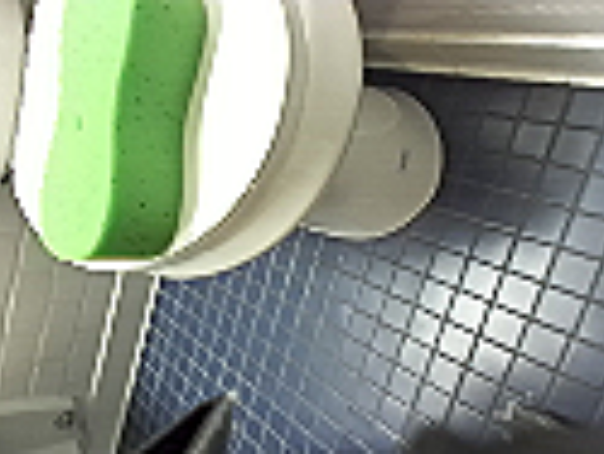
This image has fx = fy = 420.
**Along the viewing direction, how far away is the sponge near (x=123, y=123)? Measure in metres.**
It's roughly 0.297 m from the lens.

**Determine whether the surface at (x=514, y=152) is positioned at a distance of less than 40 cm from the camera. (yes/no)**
No.

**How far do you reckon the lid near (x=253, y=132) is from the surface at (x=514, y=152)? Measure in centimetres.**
The distance is about 45.9 cm.

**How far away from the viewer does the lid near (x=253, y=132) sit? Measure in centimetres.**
Somewhere near 29.6 cm.

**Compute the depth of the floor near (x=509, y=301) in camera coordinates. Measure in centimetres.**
It's roughly 59.4 cm from the lens.

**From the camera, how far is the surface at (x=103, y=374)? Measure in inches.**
Its depth is about 44.2 in.

